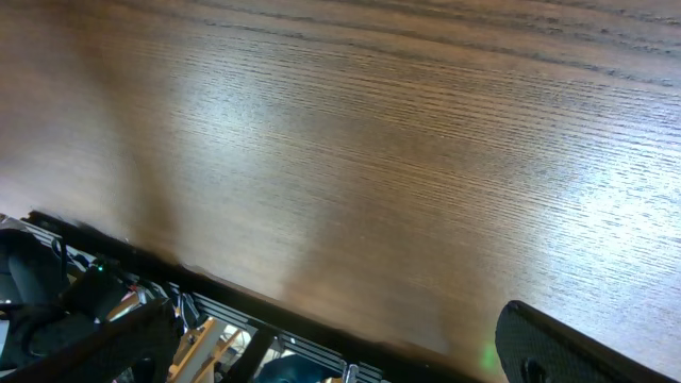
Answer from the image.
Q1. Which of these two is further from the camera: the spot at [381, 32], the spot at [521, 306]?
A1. The farther one is the spot at [381, 32].

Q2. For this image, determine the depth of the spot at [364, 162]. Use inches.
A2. Around 8.3 inches.

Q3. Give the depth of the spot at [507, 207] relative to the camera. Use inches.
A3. Its depth is about 7.5 inches.

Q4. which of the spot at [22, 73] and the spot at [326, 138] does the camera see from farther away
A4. The spot at [22, 73] is the farther one.

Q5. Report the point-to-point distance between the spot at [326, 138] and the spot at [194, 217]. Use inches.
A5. Estimated: 7.8 inches.

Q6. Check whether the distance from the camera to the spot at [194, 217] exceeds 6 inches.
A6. yes

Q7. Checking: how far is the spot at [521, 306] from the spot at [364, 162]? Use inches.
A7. Roughly 5.3 inches.

